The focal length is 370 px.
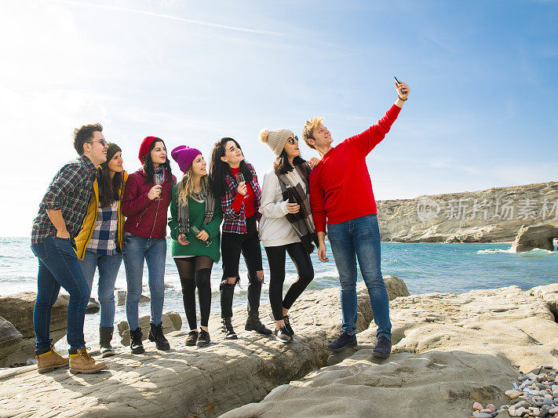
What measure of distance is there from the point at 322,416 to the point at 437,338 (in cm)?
192

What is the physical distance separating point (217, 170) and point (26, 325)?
5220mm

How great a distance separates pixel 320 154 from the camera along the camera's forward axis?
3883 mm

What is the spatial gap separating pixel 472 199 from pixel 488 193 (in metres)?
2.63

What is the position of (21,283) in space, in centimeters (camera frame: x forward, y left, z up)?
(1612, 1141, -330)

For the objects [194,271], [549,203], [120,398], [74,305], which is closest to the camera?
[120,398]

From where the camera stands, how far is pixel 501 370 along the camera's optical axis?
275cm

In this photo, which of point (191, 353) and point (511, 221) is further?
point (511, 221)

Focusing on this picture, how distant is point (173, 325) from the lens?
24.5ft

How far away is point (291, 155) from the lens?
3989 millimetres

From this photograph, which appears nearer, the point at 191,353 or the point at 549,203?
the point at 191,353

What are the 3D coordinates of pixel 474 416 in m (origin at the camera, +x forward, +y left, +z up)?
(2.18, -1.16, -1.23)

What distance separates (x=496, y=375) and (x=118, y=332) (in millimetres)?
6871

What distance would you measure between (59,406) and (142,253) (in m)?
1.60

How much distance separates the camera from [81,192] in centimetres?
328

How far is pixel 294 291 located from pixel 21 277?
19.1 metres

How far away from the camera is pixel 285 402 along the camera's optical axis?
2.52 metres

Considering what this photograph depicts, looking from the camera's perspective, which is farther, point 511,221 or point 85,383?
point 511,221

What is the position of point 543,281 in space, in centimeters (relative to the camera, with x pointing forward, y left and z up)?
(1268, -914, -252)

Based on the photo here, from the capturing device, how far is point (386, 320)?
339 cm

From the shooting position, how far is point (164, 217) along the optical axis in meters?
3.88

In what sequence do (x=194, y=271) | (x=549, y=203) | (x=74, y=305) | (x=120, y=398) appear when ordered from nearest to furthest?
(x=120, y=398), (x=74, y=305), (x=194, y=271), (x=549, y=203)

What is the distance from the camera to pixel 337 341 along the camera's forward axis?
3695 mm
